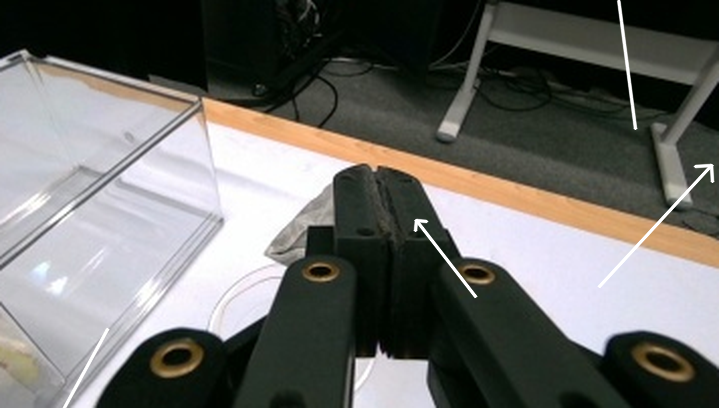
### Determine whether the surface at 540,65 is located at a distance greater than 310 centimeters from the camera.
no

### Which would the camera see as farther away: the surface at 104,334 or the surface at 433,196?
the surface at 433,196

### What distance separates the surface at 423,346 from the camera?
8.4 centimeters

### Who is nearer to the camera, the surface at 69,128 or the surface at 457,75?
the surface at 69,128

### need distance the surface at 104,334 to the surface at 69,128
17.5 centimeters

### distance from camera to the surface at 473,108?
182.2 centimeters

